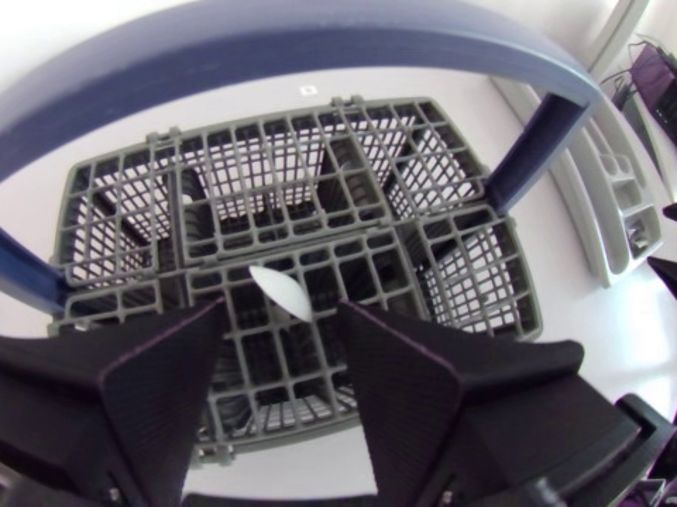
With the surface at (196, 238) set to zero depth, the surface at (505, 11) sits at 43.6 cm.
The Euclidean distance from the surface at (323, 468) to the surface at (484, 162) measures 33.3 cm.
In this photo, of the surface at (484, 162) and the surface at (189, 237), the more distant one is the surface at (484, 162).
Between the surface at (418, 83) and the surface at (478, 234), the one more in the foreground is the surface at (478, 234).
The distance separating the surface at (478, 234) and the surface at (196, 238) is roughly 13.2 cm.
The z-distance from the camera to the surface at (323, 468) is 19.9 cm.
